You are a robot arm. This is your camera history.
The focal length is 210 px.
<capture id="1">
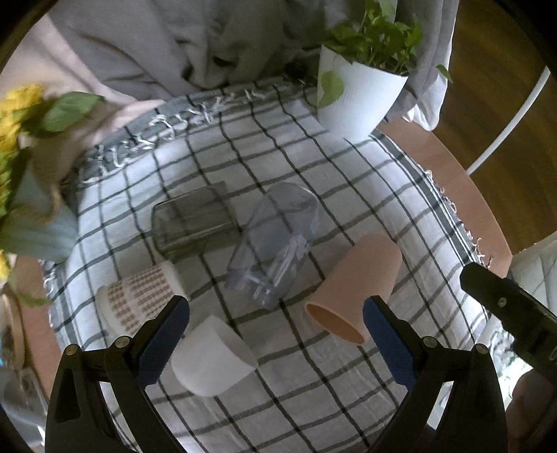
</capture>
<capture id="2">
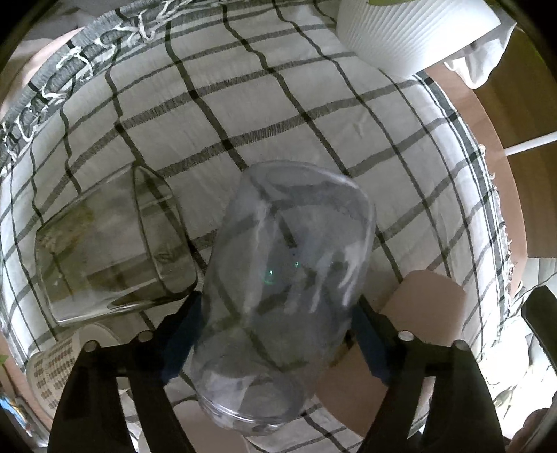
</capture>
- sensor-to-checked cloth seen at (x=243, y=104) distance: 5.3 in
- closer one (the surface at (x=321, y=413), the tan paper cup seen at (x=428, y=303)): The tan paper cup seen at (x=428, y=303)
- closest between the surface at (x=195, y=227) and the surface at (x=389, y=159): The surface at (x=195, y=227)
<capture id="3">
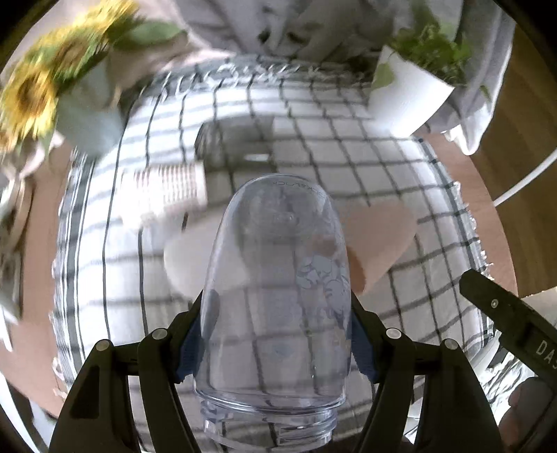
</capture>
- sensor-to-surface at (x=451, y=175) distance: 12.8 in
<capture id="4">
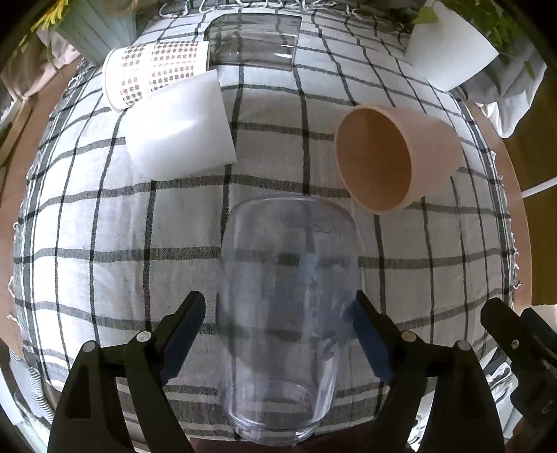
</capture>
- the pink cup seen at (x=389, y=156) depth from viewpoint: 5.9 in
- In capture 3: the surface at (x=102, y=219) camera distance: 9.0 in
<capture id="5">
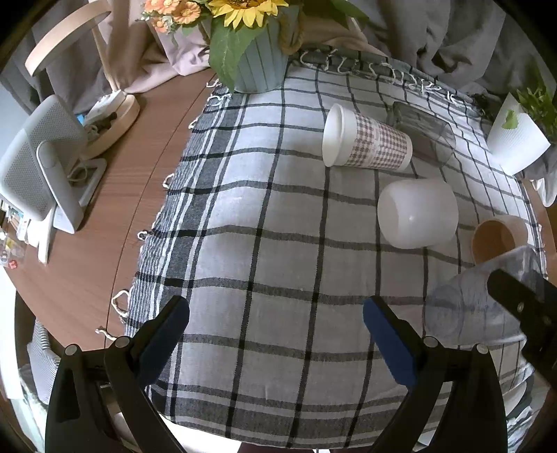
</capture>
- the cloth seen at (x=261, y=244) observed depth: 8.2 in
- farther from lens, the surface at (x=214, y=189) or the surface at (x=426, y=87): The surface at (x=426, y=87)
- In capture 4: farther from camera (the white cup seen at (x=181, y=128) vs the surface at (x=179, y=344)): The white cup seen at (x=181, y=128)
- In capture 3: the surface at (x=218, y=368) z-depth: 2.7 in
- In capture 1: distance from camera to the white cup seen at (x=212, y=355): 6.0 in
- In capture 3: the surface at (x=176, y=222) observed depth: 9.4 in
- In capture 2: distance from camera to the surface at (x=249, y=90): 5.3 in
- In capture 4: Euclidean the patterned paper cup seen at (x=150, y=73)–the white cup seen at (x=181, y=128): 3.8 in
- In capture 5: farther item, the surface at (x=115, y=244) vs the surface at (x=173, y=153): The surface at (x=173, y=153)
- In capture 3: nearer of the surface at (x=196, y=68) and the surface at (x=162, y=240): The surface at (x=162, y=240)
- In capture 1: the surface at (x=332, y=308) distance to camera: 6.7 in
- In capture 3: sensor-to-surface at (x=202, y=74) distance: 12.3 in
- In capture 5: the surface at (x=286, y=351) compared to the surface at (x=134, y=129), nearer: The surface at (x=286, y=351)
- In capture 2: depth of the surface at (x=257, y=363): 3.1 in
